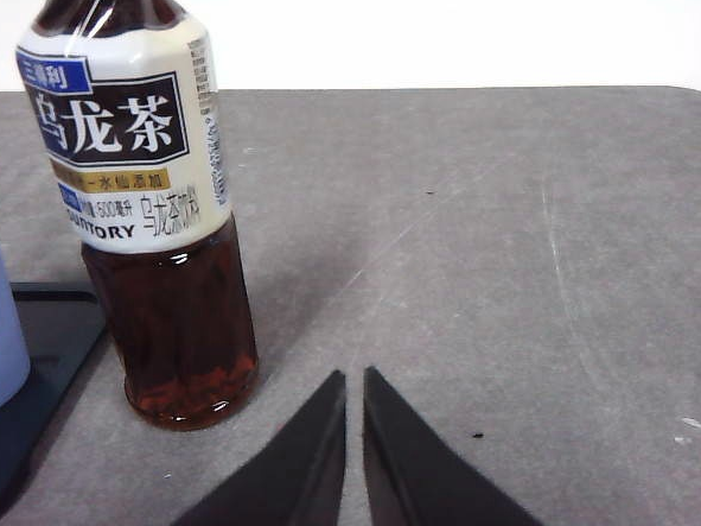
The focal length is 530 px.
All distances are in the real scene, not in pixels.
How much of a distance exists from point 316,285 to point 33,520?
187 mm

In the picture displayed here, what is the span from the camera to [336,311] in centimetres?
32.0

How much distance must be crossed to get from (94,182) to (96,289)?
2.10 inches

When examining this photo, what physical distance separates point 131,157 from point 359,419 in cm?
15.5

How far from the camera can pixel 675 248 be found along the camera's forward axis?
37.4 cm

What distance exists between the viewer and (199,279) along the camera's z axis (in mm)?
211

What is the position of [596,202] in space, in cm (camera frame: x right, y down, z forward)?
(19.8, -4.9, 43.1)

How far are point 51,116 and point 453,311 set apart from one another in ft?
0.75

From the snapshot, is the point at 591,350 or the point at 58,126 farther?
the point at 591,350

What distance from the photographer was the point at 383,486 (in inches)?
3.65

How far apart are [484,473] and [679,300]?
0.18m

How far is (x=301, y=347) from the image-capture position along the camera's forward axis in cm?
29.5

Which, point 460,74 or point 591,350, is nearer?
point 591,350

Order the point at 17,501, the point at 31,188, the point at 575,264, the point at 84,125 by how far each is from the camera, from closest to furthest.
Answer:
the point at 84,125 → the point at 17,501 → the point at 575,264 → the point at 31,188

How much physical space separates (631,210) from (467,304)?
18.8 cm

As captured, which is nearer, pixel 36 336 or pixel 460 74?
pixel 36 336

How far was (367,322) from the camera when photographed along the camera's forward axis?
0.31m

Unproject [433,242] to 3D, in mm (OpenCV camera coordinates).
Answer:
(60, -15, 383)

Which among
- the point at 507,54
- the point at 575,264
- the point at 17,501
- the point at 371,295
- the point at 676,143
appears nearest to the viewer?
the point at 17,501

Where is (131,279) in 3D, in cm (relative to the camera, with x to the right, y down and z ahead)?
(-8.2, 0.6, 20.1)

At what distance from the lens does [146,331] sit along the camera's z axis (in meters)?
0.22

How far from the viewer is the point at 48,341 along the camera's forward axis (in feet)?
0.97

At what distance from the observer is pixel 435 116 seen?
1.964 ft
